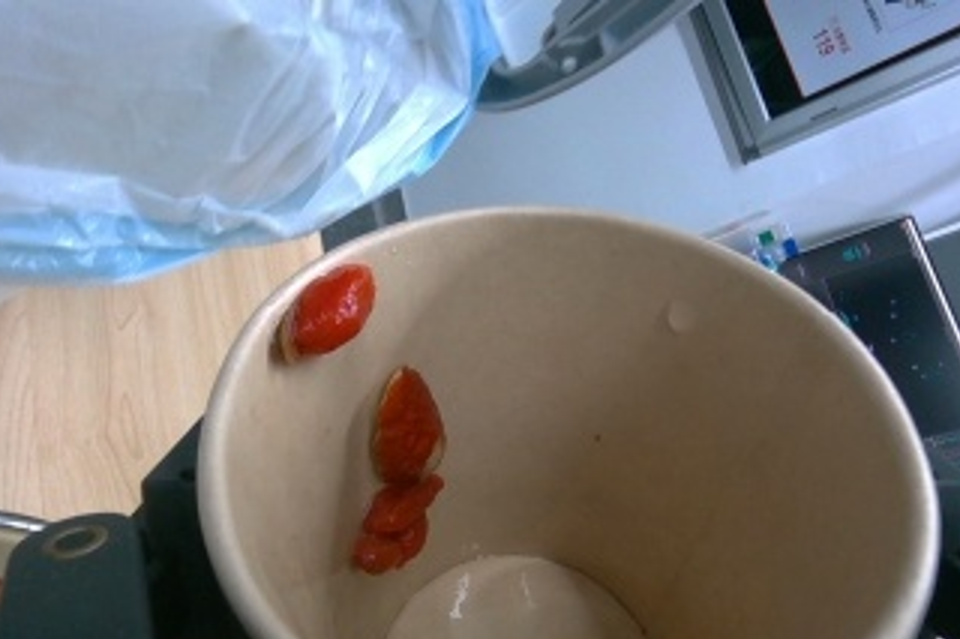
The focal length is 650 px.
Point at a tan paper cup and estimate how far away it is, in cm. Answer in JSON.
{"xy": [670, 568], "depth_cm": 12.0}
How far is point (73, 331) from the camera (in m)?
0.338
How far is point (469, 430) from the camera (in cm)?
12.3
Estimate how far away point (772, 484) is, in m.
0.090
